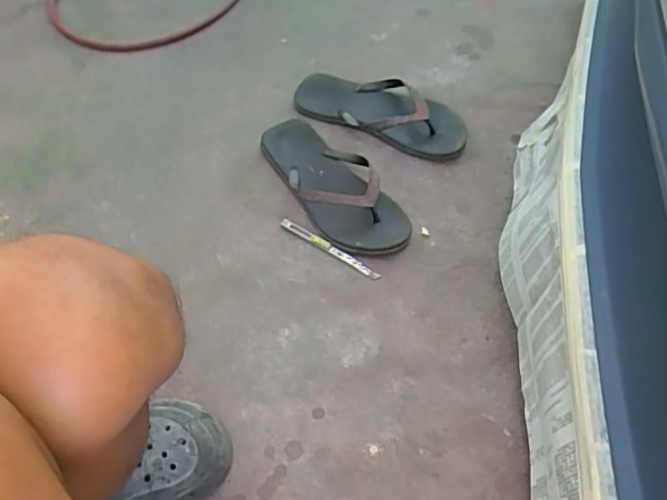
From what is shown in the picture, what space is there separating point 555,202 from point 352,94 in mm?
419

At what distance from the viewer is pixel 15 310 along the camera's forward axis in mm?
259

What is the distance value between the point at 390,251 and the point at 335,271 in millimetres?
73

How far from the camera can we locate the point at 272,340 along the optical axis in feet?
2.276

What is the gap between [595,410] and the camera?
43.0 cm

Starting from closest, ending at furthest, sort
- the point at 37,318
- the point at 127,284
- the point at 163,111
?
the point at 37,318 → the point at 127,284 → the point at 163,111

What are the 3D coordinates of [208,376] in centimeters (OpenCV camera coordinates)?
(-14.3, 14.5, 67.6)

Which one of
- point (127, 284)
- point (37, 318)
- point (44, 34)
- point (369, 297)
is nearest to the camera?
point (37, 318)

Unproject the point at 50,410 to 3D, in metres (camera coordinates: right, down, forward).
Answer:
(-0.124, 0.070, 0.259)

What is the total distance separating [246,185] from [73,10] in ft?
1.855

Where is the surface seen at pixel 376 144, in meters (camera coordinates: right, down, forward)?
(0.063, -0.151, 0.852)

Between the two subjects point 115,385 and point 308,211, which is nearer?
point 115,385

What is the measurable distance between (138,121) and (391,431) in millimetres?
625

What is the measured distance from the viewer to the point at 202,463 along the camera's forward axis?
566 millimetres

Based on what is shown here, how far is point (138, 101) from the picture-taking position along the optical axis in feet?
3.222

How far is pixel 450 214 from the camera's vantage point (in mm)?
781

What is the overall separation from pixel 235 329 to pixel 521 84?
57.2 centimetres

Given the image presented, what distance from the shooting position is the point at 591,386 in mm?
441

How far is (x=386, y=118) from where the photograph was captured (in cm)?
83.3

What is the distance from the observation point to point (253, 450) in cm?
62.1

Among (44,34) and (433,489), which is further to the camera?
(44,34)

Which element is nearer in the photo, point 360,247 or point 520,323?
point 520,323

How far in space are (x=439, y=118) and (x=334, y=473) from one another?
0.498m
